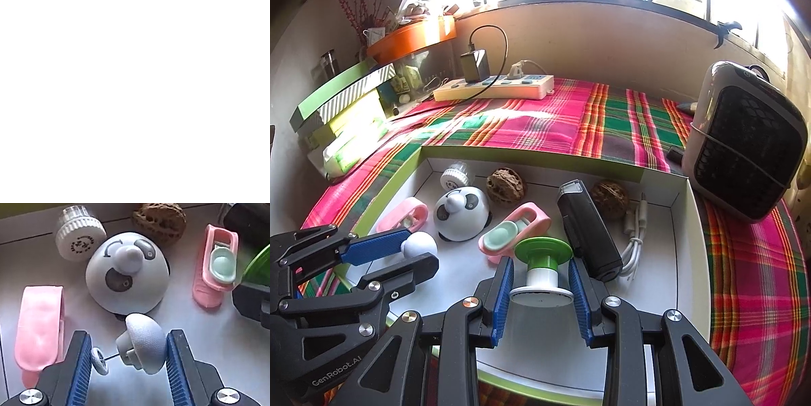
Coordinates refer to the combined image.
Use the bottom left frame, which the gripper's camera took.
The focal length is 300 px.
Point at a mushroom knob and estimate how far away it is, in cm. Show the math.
Position in the image: (144, 338)
Endpoints: (134, 367), (153, 319)
Size in pixels = √((153 − 134)² + (367 − 319)²) = 52 px
Physical size ≈ 2.0 cm
Distance from the camera = focal length × physical size / size in pixels = 300 × 2.0 / 52 = 11.5 cm
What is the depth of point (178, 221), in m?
0.17
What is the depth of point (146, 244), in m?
0.15
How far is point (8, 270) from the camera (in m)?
0.16
